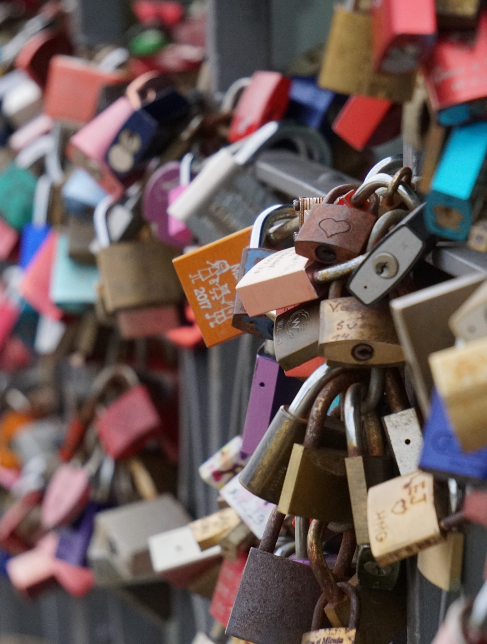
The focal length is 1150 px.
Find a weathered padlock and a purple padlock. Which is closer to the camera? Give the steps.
Weathered padlock: at (319, 466), depth ≈ 47.4 cm
Purple padlock: at (266, 398), depth ≈ 56.5 cm
Compare the depths: 47.4 < 56.5
Closer to the camera: weathered padlock
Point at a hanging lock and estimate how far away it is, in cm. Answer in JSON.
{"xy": [251, 261], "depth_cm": 52.1}
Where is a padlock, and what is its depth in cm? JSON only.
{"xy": [360, 464], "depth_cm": 46.4}
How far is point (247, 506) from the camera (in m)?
0.59
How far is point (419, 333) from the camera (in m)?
0.42
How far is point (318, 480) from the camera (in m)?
0.47
